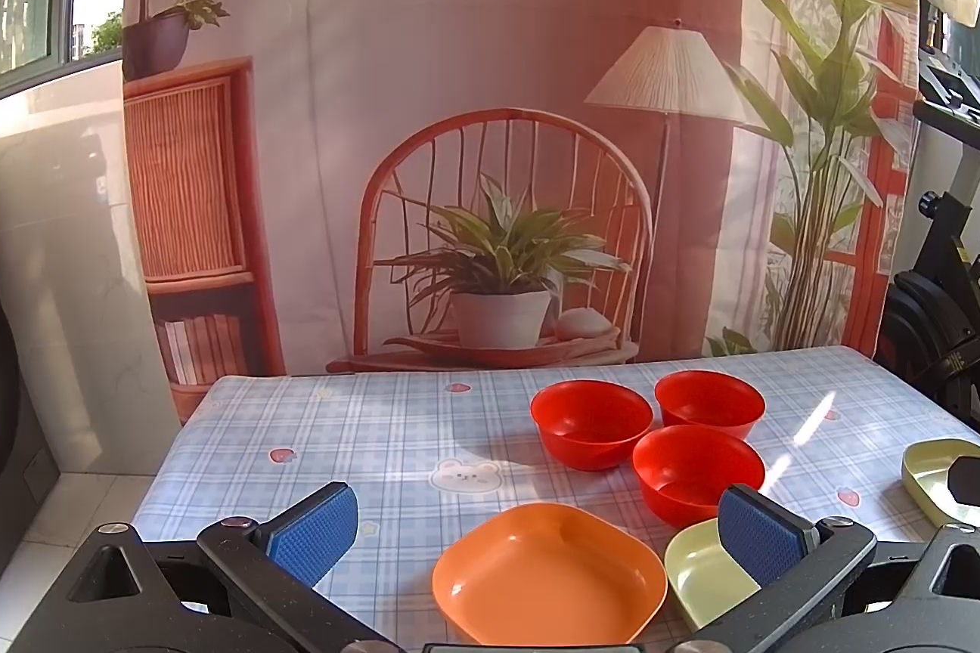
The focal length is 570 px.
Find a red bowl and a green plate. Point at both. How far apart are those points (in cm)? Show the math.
Red bowl: at (590, 424), depth ≈ 58.0 cm
Green plate: at (707, 581), depth ≈ 39.2 cm
Difference in the image plane ≈ 12.5 cm
Depth difference = 58.0 − 39.2 = 18.8 cm
Distance = √(difference in the image plane² + depth difference²) = √(12.5² + 18.8²) = 22.6 cm
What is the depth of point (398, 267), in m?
0.744
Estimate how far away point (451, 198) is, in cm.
71.5
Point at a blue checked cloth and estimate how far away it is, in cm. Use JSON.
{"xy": [434, 451], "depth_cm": 55.3}
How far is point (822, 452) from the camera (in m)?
0.555
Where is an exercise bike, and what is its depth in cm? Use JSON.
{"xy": [938, 338], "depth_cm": 88.0}
